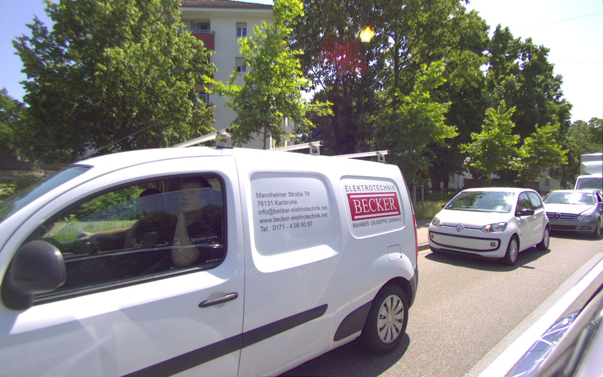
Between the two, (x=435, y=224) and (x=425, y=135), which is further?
(x=425, y=135)

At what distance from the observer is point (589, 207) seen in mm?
9666

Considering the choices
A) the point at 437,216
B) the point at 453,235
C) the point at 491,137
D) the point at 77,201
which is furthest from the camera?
the point at 491,137

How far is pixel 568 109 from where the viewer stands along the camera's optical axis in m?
31.2

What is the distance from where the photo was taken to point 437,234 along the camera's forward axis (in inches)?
262

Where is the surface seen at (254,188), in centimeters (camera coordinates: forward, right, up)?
(208, -29, -2)

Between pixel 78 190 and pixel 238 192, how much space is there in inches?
32.2

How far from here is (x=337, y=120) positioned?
16.3m

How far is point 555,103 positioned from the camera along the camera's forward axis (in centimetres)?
3185

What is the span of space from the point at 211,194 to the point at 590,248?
31.4 feet

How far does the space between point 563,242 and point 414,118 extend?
6.75 meters

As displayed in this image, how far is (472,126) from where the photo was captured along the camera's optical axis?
23934 mm

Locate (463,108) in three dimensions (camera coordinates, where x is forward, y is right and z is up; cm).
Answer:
(2380, 1264, 563)

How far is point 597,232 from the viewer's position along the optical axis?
30.6 ft

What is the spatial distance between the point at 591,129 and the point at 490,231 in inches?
2397

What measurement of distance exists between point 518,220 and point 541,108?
31818 millimetres

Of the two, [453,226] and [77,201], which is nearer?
[77,201]

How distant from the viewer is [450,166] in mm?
25318

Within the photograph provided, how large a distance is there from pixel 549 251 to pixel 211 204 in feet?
27.3

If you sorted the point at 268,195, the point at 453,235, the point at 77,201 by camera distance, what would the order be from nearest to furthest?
the point at 77,201 < the point at 268,195 < the point at 453,235

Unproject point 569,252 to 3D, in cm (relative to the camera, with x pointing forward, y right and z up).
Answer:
(708, 618, -148)

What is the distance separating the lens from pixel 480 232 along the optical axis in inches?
236

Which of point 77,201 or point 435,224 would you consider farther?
point 435,224
